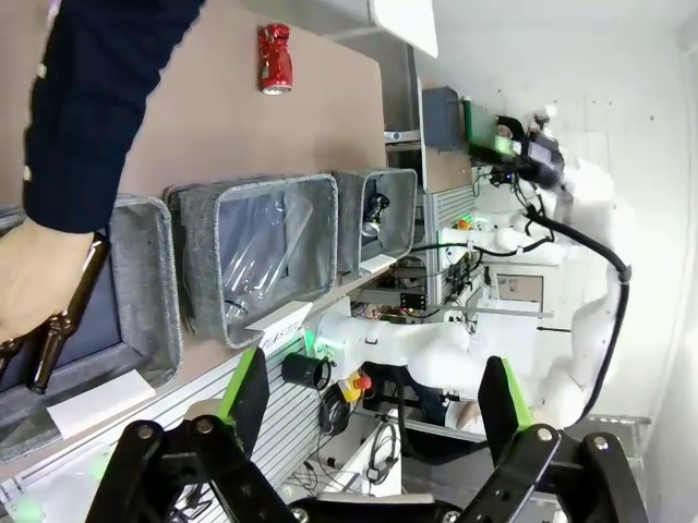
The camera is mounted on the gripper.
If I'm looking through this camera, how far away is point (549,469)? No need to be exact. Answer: 86 mm
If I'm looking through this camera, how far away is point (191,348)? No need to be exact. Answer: 568 mm
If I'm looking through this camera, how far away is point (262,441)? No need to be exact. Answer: 898 mm
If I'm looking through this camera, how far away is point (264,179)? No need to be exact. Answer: 578 mm
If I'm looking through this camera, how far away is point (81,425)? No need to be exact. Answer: 325 mm
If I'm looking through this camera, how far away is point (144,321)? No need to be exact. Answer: 456 mm
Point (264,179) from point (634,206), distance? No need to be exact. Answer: 3271 mm
